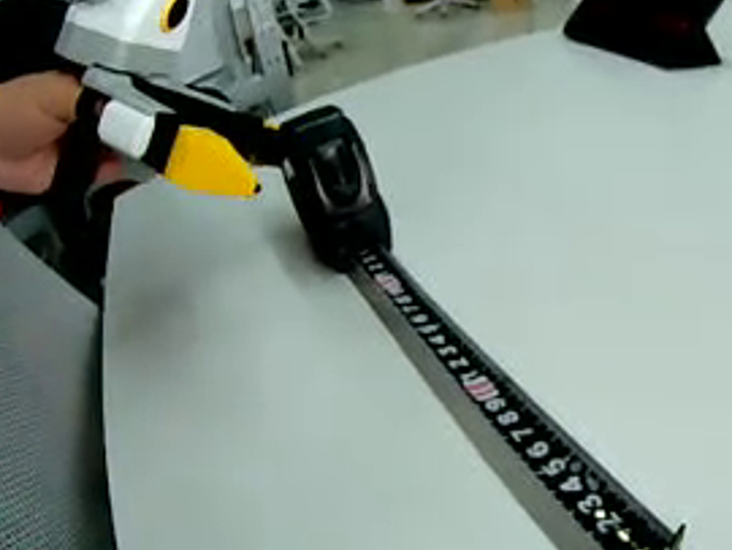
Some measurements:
**Between the spot at column 473, row 109 and the spot at column 267, row 231, which is further from where the shot was taken?**
the spot at column 473, row 109

**Which has the larger depth value, the spot at column 294, row 231 or the spot at column 345, row 163?**
the spot at column 294, row 231

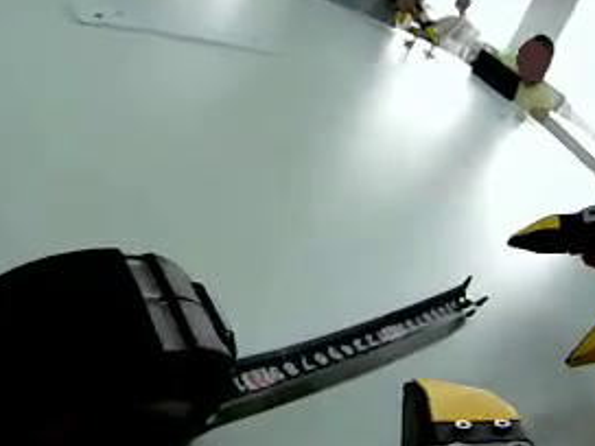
**Between the spot at column 213, row 31 and the spot at column 62, row 79, which is further from where the shot was taken?**
the spot at column 213, row 31

**Which has the larger depth value, the spot at column 307, row 412 or the spot at column 484, row 53?**
the spot at column 484, row 53

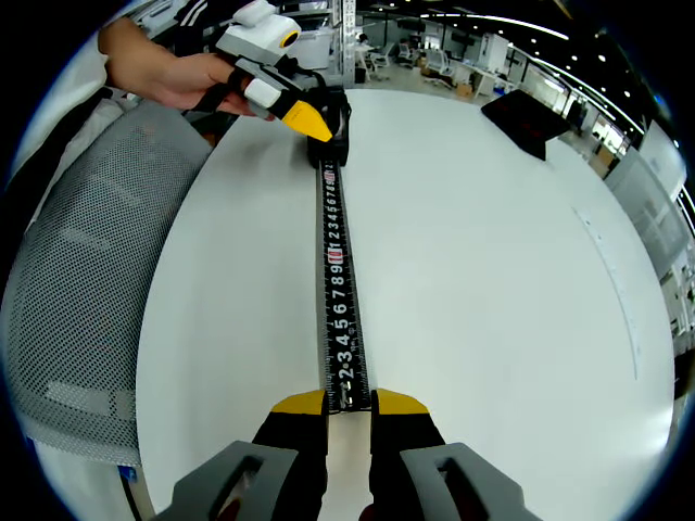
**Between the spot at column 519, row 351 and the spot at column 449, row 110, which is further from where the shot was taken?**
the spot at column 449, row 110

**Which has the larger depth value, the spot at column 361, row 143 or the spot at column 249, row 131?**
the spot at column 249, row 131

